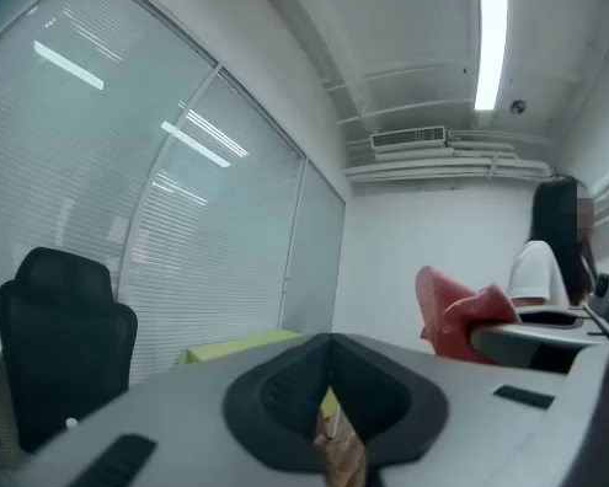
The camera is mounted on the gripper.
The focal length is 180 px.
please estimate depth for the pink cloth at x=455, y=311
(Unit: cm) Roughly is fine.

About 11 centimetres

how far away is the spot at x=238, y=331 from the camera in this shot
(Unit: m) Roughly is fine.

About 1.09 metres

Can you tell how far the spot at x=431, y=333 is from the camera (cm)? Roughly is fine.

About 12 centimetres

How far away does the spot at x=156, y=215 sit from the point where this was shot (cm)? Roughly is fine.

About 72 centimetres

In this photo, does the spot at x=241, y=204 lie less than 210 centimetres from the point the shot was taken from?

Yes

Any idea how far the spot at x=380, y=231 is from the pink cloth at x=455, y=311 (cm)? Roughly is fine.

About 231 centimetres

